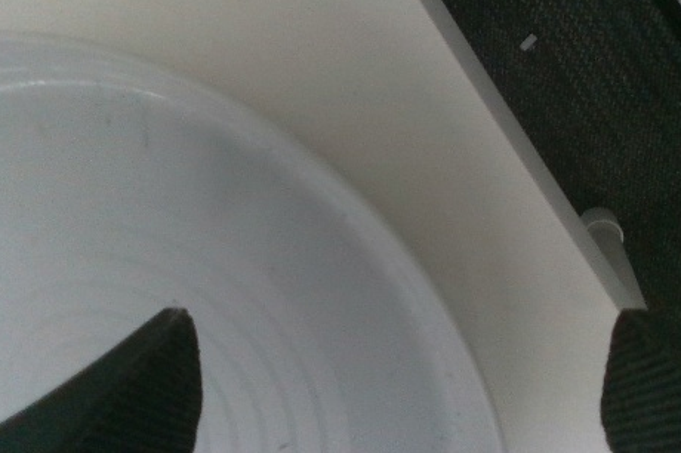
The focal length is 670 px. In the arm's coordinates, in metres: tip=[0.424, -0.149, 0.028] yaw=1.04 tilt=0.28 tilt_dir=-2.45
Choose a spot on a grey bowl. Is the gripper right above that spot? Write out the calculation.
Grey bowl: at (113, 261)
Going straight down, the gripper lands at: (430, 297)
Offset right in the picture ≈ -0.074 m
Offset up in the picture ≈ 0.003 m
Picture right, in the arm's axes = (cos(yaw), sin(yaw)) = (cos(1.04), sin(1.04)) = (0.506, 0.862)
Picture up, in the arm's axes = (-sin(yaw), cos(yaw)) = (-0.862, 0.506)
Move = offset right × picture right + offset up × picture up = -0.074 × (0.506, 0.862) + 0.003 × (-0.862, 0.506) = (-0.040, -0.062) m
New position = tip + move = (0.424, -0.149) + (-0.040, -0.062) = (0.384, -0.211) m
Length of the move = √((-0.040)² + (-0.062)²) = 0.074 m
Lined up (within 0.02 m)? 0.074 ≥ 0.02, so no
